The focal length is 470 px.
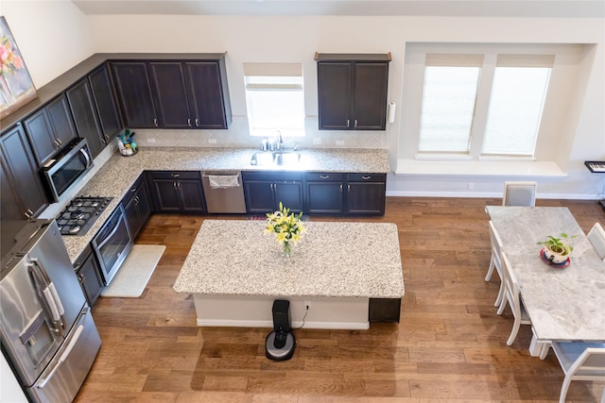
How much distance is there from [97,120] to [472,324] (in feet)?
18.0

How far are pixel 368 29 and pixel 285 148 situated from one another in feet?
7.00

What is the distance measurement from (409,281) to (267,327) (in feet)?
6.37

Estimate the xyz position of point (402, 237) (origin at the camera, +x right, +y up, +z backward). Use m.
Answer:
(1.46, -0.52, -6.79)

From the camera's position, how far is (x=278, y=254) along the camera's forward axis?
17.3 feet

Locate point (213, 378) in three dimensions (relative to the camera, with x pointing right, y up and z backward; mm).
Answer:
(-932, -1855, -4855)

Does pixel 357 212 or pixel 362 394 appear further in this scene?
pixel 357 212

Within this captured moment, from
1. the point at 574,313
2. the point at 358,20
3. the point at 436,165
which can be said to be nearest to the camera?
the point at 574,313

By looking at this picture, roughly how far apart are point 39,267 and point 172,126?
3.49m

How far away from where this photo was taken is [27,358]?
13.0 ft

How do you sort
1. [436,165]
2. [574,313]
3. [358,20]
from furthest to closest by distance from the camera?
[436,165] → [358,20] → [574,313]

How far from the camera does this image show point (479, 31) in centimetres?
637

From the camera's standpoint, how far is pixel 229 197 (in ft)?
23.5

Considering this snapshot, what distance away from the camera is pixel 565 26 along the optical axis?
6.28 metres

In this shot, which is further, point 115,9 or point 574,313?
point 115,9

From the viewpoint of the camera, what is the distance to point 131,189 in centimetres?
665

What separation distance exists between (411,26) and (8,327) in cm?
580

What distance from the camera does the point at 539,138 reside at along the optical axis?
24.1ft

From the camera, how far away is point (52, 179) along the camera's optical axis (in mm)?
5180

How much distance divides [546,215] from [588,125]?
2133mm

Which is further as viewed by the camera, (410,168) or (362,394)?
(410,168)

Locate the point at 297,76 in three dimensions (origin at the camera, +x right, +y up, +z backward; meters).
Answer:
(-0.08, 1.85, -6.88)

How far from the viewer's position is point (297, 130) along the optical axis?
24.1 feet
